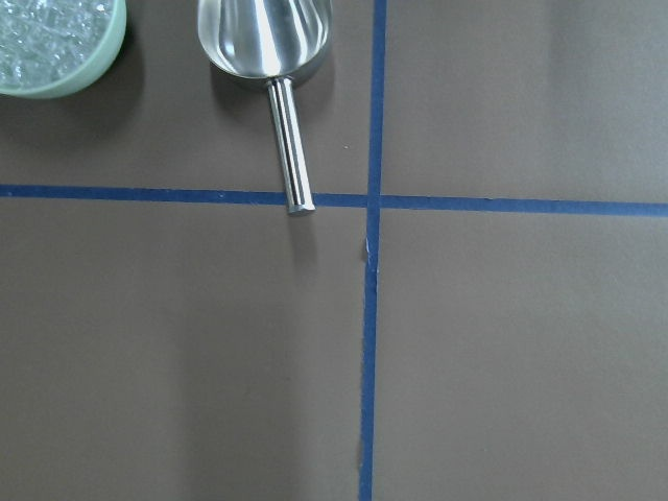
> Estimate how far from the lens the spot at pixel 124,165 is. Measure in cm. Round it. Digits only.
38
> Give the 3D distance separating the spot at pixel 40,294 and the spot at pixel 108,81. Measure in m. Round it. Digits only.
0.18
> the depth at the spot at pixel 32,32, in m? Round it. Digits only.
0.35
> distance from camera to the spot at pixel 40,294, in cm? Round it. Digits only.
38
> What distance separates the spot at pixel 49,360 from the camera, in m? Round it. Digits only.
0.37
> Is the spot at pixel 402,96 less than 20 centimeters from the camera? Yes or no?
No
